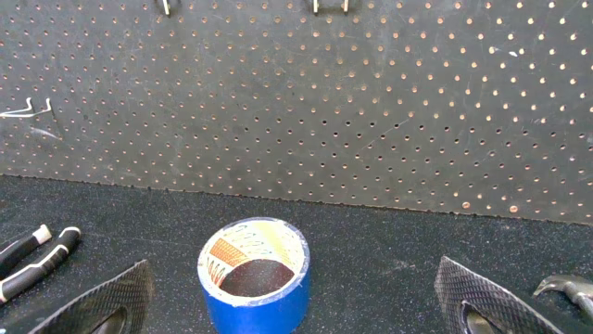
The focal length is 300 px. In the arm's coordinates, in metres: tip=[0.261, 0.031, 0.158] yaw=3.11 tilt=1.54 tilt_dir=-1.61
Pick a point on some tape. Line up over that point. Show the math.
Tape: at (255, 277)
Spot straight below the gripper: below the image
Gap right in the image ≈ -0.040 m
Gap up in the image ≈ 0.124 m
Image right, in the arm's axes = (cos(yaw), sin(yaw)) = (cos(3.11), sin(3.11)) = (-1.000, 0.032)
Image up, in the arm's axes = (-sin(yaw), cos(yaw)) = (-0.032, -1.000)
Move = gap right · image right + gap up · image up = -0.040 · (-1.000, 0.032) + 0.124 · (-0.032, -1.000) = (0.036, -0.125) m
Goal = tip + move = (0.261, 0.031) + (0.036, -0.125) = (0.297, -0.094) m
Distance to move = √(0.036² + (-0.125)²) = 0.130 m
Lined up before the move (within 0.02 m)? 0.130 ≥ 0.02, so no
